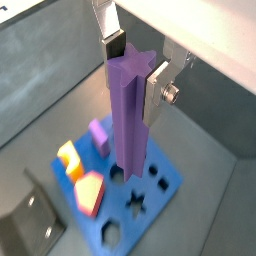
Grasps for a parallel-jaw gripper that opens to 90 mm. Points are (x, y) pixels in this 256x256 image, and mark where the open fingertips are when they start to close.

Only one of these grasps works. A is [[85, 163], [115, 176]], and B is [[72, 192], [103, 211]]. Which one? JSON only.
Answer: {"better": "B", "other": "misses"}

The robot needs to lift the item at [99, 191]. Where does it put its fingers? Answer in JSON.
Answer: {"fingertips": [[75, 209], [107, 179]]}

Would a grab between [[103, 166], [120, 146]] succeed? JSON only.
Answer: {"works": false, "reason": "misses"}

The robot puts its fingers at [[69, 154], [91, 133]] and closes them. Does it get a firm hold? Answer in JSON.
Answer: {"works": false, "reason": "finger_hits_object"}

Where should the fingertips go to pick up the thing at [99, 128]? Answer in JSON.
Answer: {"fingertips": [[88, 151], [111, 132]]}

